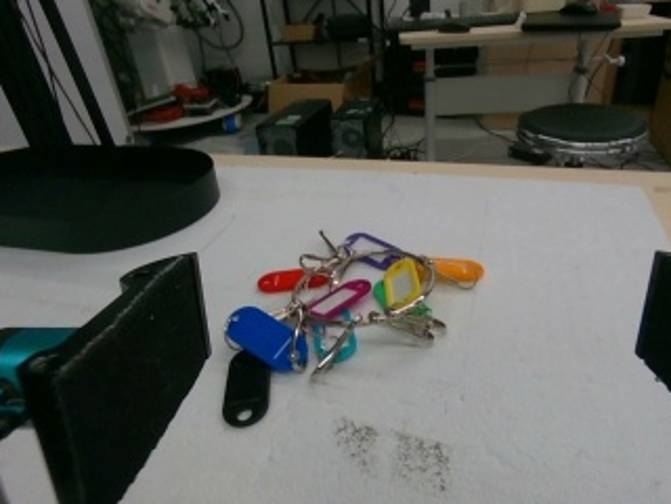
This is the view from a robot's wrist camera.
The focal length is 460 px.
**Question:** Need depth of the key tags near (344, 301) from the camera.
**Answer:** 26.8 cm

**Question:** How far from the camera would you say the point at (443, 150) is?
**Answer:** 230.9 cm

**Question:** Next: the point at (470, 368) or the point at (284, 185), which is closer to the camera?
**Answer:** The point at (470, 368)

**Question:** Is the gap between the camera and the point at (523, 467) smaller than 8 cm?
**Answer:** No

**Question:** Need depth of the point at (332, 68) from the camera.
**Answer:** 320.8 cm

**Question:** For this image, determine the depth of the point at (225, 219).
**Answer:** 39.4 cm

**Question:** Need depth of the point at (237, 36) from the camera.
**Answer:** 325.2 cm

